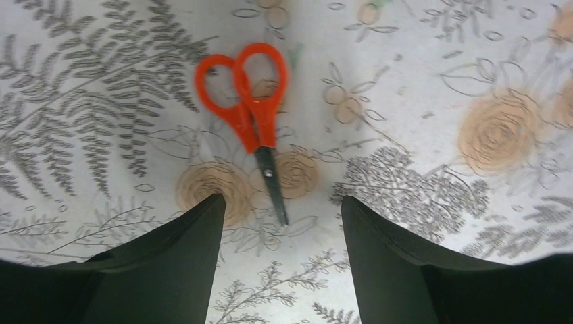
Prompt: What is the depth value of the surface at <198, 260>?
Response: 105mm

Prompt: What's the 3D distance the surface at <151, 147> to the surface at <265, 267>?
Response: 91mm

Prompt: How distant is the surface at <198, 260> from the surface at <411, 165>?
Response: 110mm

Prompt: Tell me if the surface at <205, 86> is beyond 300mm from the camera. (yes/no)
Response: no

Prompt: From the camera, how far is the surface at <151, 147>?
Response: 142mm

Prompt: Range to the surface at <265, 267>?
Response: 168mm

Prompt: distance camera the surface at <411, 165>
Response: 148mm

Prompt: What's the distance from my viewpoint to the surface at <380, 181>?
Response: 151mm

